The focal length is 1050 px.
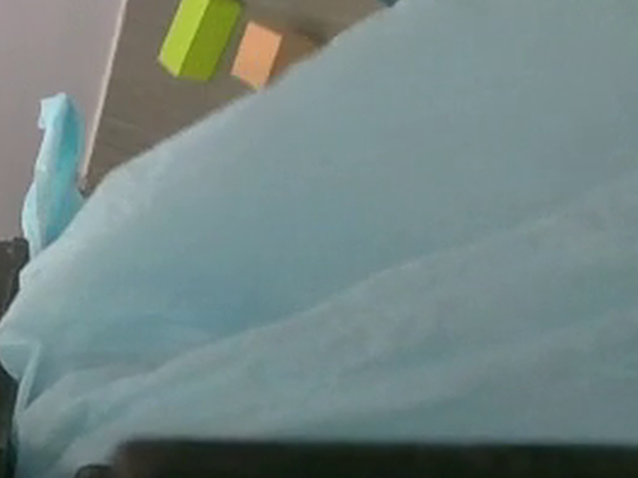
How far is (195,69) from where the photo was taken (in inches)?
23.75

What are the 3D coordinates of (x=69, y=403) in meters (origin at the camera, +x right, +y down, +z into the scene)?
(-0.022, 0.014, 0.090)

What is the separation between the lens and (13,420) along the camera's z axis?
0.289 feet

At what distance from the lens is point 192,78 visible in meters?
0.626

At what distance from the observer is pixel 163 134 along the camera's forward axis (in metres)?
0.646

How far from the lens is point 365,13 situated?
52.4 cm

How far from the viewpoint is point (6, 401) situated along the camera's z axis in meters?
0.092

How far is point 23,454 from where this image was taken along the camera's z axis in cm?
8.2

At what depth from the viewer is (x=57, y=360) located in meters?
0.101

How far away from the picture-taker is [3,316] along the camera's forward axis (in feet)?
0.367
